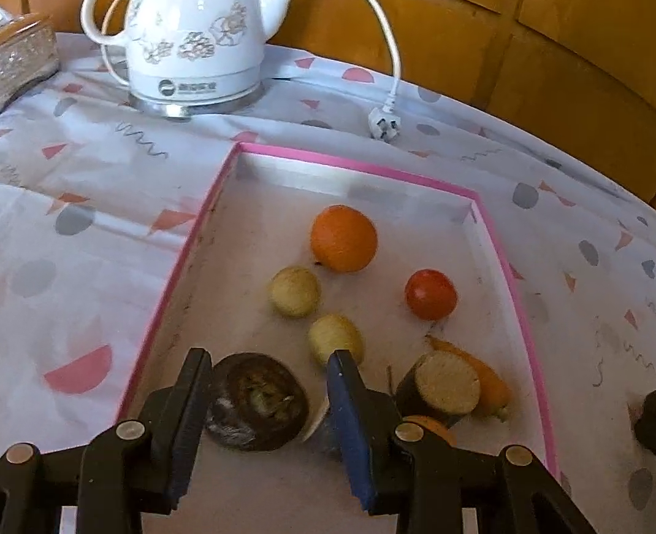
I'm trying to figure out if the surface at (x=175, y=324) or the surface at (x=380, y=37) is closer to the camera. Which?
the surface at (x=175, y=324)
